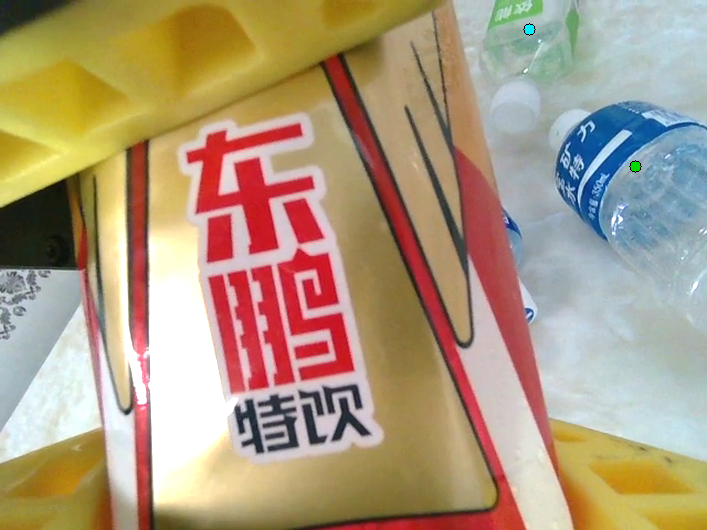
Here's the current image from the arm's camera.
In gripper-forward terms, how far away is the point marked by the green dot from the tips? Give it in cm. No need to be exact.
13 centimeters
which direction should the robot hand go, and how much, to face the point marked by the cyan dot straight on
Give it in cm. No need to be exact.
Right 12 centimeters and up 9 centimeters
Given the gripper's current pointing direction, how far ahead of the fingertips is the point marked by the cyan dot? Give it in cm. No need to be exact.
27 centimeters
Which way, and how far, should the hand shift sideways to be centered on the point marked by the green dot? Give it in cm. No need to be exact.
Right 13 centimeters
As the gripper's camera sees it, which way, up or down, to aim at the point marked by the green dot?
Up
